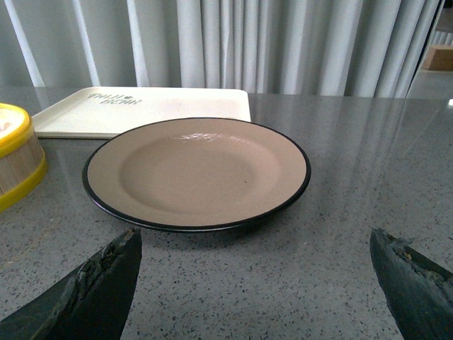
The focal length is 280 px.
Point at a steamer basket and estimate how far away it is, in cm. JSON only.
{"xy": [23, 159], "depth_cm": 30.6}
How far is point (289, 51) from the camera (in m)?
0.653
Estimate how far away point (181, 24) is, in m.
0.629
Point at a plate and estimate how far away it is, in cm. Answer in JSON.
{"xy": [189, 173], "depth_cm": 32.1}
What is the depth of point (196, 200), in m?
0.280
